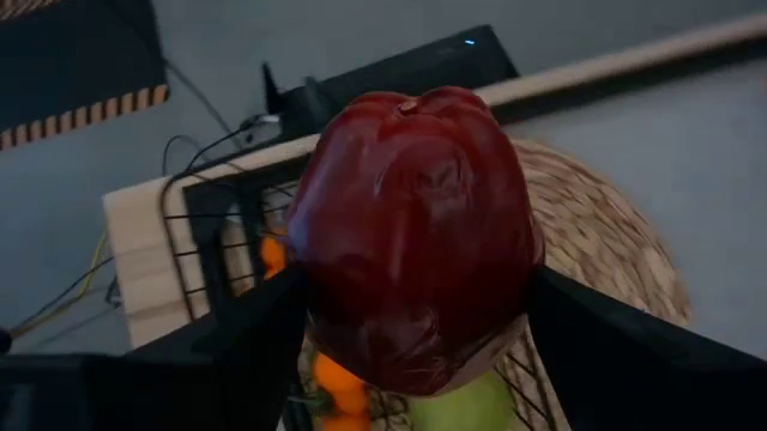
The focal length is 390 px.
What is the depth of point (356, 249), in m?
0.09
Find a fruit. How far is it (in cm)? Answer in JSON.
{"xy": [416, 240], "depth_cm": 8.8}
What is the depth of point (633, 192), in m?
0.36
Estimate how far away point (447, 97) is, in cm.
10.1
